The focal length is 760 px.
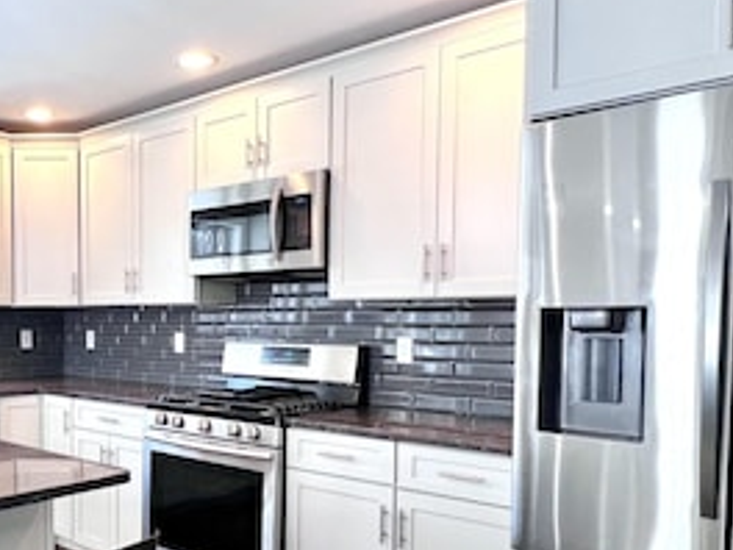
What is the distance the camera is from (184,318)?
413 cm

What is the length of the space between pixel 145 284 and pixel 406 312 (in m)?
1.38

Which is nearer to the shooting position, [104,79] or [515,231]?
[515,231]

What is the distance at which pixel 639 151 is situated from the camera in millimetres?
2113

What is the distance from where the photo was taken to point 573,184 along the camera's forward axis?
86.2 inches

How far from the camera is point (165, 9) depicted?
112 inches

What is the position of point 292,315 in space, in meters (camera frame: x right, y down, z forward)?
(-0.38, 0.20, 3.71)

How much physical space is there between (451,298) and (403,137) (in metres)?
0.64

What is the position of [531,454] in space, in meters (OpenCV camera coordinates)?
(0.42, 0.49, 2.19)

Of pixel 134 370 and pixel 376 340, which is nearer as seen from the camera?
pixel 376 340

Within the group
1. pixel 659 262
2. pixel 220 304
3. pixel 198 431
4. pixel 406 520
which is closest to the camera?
pixel 659 262

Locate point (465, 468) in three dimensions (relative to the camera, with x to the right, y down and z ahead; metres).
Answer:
(0.29, 0.63, 2.57)

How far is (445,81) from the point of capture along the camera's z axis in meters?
3.03

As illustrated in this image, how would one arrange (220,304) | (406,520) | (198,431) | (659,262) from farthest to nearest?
(220,304), (198,431), (406,520), (659,262)

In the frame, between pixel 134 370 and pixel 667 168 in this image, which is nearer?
pixel 667 168

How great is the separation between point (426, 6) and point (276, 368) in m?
1.64

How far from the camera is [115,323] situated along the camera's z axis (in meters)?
4.46

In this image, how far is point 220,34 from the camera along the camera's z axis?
3154 millimetres

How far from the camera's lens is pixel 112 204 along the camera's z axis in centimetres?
403

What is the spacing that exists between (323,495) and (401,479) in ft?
1.12

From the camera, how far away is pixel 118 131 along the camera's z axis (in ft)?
13.2

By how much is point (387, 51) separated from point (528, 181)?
3.76ft

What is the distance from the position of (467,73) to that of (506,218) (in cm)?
54
